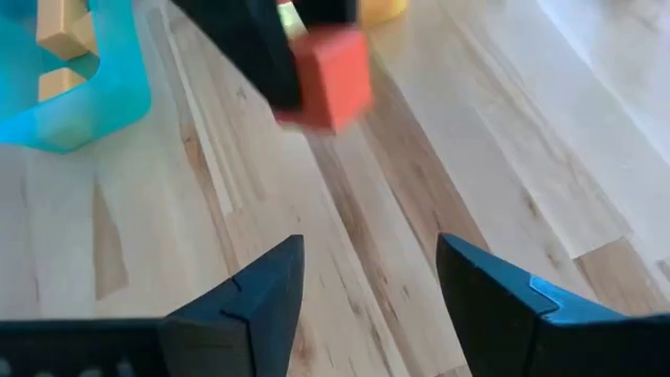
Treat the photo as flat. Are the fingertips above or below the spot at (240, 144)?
below
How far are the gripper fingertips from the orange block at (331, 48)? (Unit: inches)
~3.0in
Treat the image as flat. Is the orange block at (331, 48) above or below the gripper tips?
above
